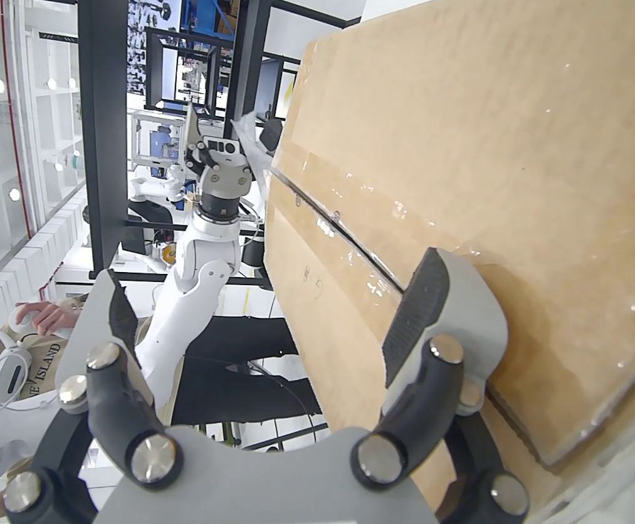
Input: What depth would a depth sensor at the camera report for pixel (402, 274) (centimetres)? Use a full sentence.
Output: In camera coordinates, pixel (402, 274) has a depth of 13.7 centimetres.
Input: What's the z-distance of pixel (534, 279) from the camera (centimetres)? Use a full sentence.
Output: From where the picture was taken, pixel (534, 279) is about 9.0 centimetres away.
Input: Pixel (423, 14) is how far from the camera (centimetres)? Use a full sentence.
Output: The z-distance from the camera to pixel (423, 14) is 13.5 centimetres.
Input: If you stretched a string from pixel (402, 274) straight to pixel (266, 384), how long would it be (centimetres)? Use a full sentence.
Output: The Euclidean distance from pixel (402, 274) to pixel (266, 384) measures 96.1 centimetres.
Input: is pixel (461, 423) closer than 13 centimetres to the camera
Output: Yes
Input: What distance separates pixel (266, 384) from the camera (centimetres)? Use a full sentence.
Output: The depth of pixel (266, 384) is 98.6 centimetres.
